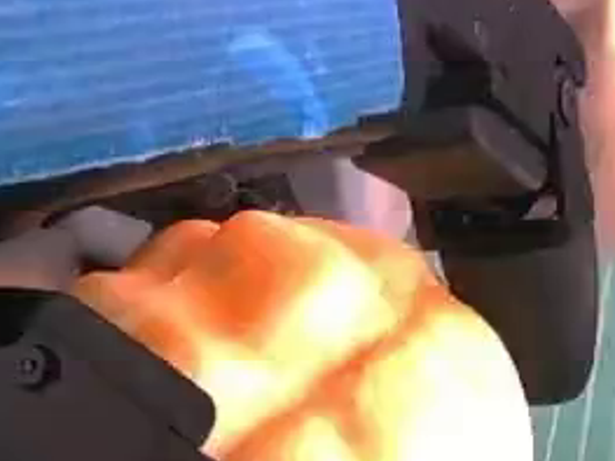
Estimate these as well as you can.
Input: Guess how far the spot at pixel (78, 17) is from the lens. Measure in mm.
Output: 68 millimetres
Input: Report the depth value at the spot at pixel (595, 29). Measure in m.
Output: 2.887 metres
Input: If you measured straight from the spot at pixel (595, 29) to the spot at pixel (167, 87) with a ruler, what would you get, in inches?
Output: 119.2 inches
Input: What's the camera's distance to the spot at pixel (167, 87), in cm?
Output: 7.3 centimetres
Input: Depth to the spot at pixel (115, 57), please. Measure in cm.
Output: 7.0 centimetres
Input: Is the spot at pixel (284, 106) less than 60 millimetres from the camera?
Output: no
